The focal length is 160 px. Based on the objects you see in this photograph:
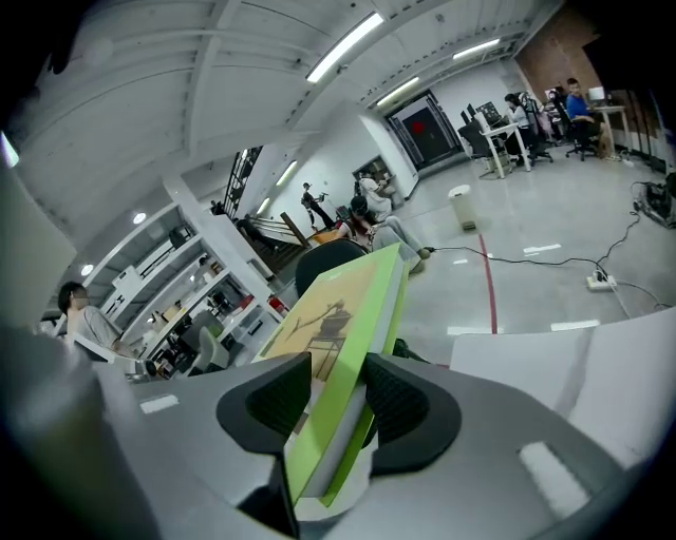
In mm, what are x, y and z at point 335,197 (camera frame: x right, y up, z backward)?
(-94, 2270, -4404)

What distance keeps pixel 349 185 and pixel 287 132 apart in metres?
2.00

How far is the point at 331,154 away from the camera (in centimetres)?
361.4

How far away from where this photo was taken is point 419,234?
1850 millimetres

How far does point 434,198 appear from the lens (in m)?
2.53

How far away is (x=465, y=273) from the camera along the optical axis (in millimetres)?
993

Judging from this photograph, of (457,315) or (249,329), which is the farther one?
(249,329)

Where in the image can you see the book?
(338, 305)

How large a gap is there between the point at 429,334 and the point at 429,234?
132.5 centimetres

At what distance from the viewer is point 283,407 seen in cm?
6.7

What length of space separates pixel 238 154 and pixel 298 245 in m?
3.47

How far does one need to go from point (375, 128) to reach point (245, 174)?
414.1 cm

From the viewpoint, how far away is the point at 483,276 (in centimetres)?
86.7

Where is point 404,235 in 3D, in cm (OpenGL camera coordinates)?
(60.2, 36.1, -138.3)

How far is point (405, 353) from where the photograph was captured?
413 millimetres

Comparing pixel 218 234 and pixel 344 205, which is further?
pixel 344 205

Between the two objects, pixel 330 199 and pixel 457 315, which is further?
pixel 330 199

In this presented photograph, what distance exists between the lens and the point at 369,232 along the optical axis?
60.47 inches
